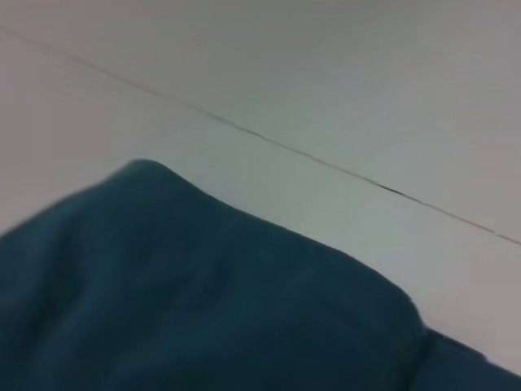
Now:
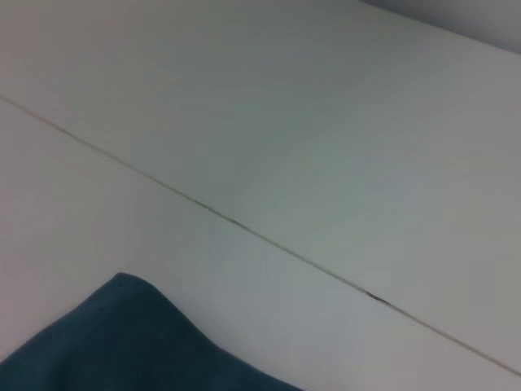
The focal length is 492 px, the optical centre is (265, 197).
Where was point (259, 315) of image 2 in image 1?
[276, 206]
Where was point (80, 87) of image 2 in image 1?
[95, 26]
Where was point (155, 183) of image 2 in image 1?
[171, 102]
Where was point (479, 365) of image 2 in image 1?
[495, 241]
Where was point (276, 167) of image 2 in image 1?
[289, 85]
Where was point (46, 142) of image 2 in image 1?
[65, 71]
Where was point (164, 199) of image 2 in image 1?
[180, 115]
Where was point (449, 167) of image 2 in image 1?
[464, 79]
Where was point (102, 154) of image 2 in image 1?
[119, 80]
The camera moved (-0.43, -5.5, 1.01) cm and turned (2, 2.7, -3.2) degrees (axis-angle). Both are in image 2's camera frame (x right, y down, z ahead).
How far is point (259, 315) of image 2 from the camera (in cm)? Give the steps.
Match in image 1: (276, 206)
Lens distortion: small
Corrected for the turn = (276, 206) rotated by (-2, -2.7, 3.2) degrees = (252, 223)
Shift in y = 223 - 315 = -92 px
Pixels from centre = 223 - 197 = 26 px
Depth = (focal length * move down - pixels from centre * move ahead) / shift = (492 * (-5.5) - 26 * 1.01) / (-92) = (-2706 - 26.26) / (-92) = -2732.26 / (-92) = 29.7 cm
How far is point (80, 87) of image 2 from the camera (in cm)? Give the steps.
Match in image 1: (95, 26)
Lens distortion: small
Corrected for the turn = (95, 26) rotated by (-2, -2.7, 3.2) degrees = (80, 32)
Shift in y = 32 - 87 = -55 px
Pixels from centre = 32 - 197 = -165 px
Depth = (focal length * move down - pixels from centre * move ahead) / shift = (492 * (-5.5) - (-165) * 1.01) / (-55) = (-2706 - (-166.65)) / (-55) = -2539.35 / (-55) = 46.2 cm
